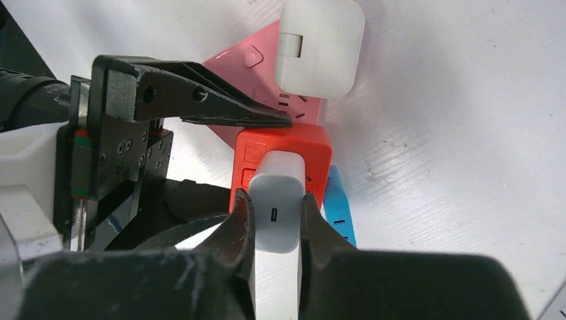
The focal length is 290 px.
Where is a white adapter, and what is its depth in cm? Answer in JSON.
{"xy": [321, 25], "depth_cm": 19.7}
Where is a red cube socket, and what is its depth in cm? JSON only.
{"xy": [303, 139], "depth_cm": 18.3}
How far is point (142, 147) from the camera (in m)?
0.16
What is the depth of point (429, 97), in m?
0.23
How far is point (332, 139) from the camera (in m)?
0.26
